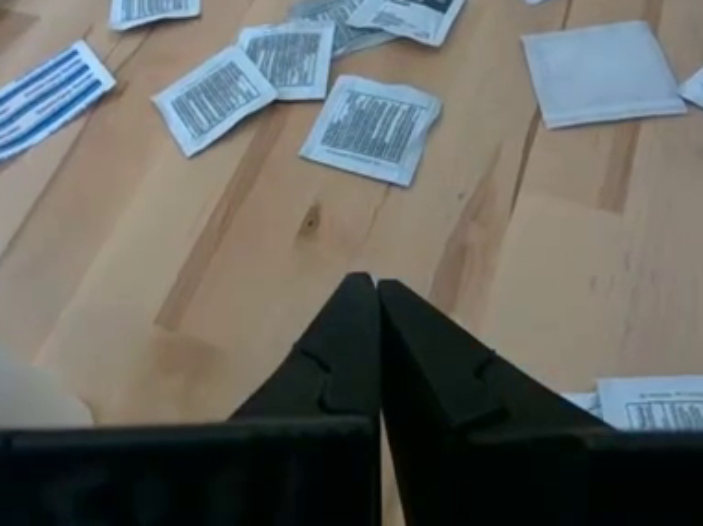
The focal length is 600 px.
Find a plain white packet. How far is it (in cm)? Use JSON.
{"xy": [604, 82], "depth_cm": 28.6}
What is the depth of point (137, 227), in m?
0.286
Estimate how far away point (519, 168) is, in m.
0.270
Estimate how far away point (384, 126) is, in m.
0.289
